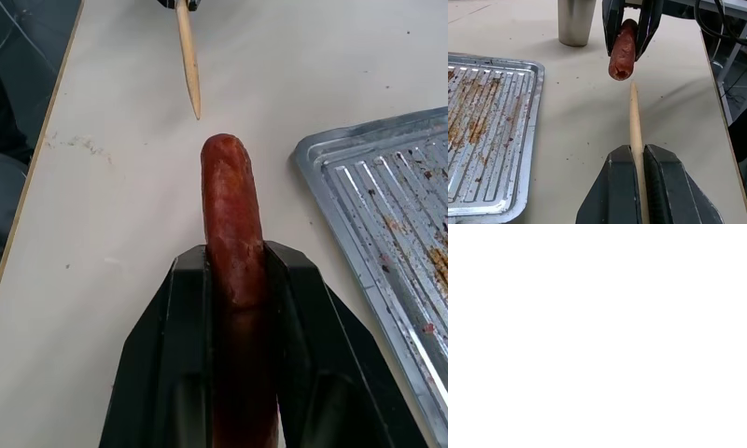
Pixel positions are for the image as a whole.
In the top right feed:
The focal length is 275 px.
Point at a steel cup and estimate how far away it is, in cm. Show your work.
Location: (575, 11)
Edge pixels: (557, 12), (593, 12)
Size in the image = 593 − 557 = 36 px
Actual size ≈ 5.3 cm
Distance = focal length × actual size / size in the image = 275 × 5.3 / 36 = 40.5 cm
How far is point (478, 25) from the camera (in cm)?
41.9
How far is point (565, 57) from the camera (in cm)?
38.7
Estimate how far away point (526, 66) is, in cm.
32.5
